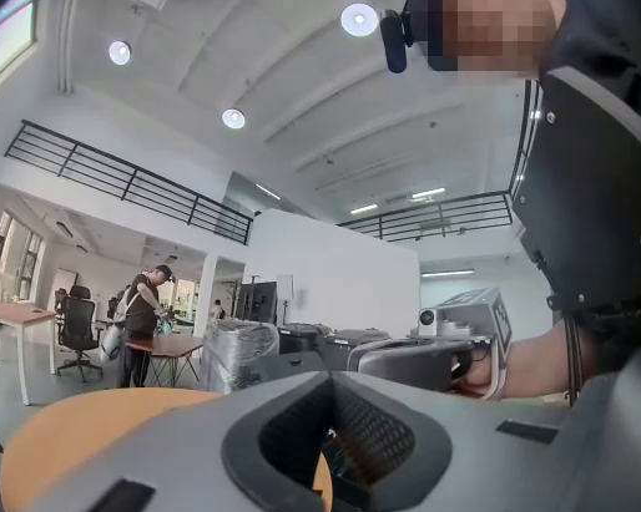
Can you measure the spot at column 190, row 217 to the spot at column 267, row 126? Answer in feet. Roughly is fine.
14 ft

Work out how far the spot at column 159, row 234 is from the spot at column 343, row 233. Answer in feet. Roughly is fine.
16 ft

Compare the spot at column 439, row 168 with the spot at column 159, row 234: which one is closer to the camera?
the spot at column 159, row 234

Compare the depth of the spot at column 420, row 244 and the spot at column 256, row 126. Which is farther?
the spot at column 256, row 126

